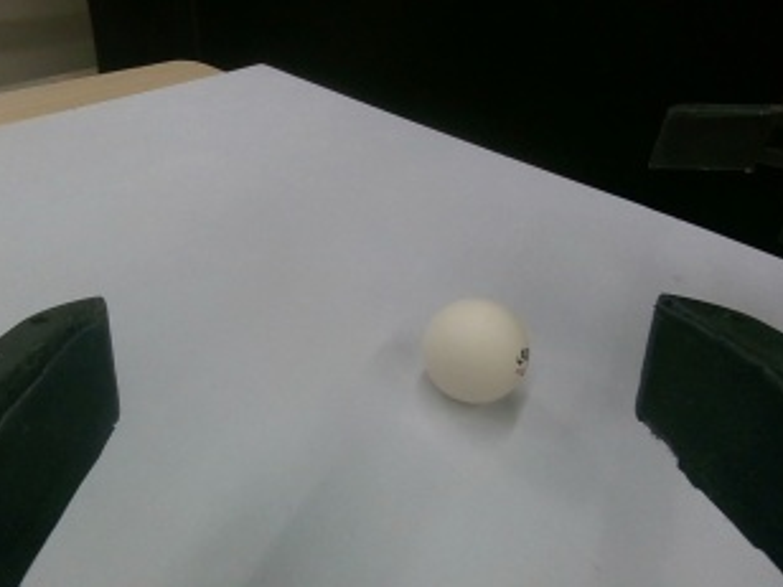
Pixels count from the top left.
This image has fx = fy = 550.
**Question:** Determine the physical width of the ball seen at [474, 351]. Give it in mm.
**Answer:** About 38 mm

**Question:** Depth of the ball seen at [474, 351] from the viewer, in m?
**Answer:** About 0.20 m

